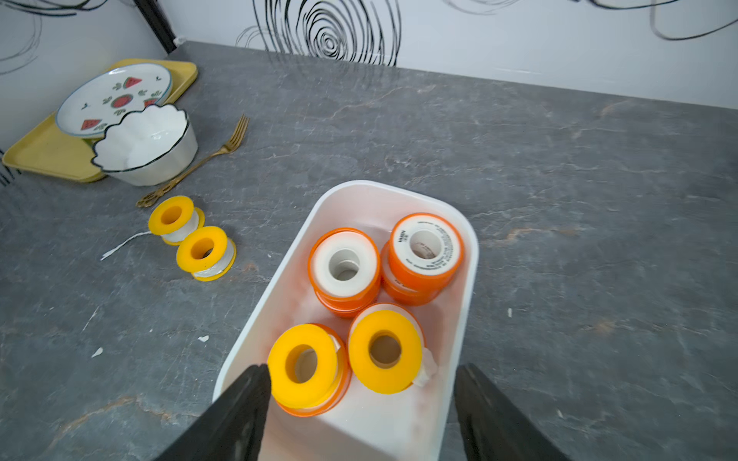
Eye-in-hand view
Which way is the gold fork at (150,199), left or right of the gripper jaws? My answer: left.
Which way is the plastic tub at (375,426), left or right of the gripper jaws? My answer: right.
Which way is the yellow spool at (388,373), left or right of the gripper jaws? My answer: right.
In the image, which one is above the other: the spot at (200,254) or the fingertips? In the image, the spot at (200,254) is above the fingertips.
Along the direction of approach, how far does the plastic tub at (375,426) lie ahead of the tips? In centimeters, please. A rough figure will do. About 7cm.
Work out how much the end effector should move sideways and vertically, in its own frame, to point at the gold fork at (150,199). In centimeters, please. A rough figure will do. To line the gripper up with the gold fork at (150,199) in its own frame, it should move 31cm to the left and 4cm down.
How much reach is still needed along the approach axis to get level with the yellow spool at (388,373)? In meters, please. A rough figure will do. Estimated 0.07m.
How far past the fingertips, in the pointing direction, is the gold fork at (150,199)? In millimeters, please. Approx. 292mm.
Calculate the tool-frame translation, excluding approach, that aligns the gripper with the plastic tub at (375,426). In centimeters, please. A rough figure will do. To center the plastic tub at (375,426) on the tool axis, the gripper moves 1cm to the right and 15cm down.
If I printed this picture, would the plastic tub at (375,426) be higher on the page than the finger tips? No.
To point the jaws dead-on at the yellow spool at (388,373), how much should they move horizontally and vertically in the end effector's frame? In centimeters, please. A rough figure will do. Move the gripper 2cm to the right and 9cm down.
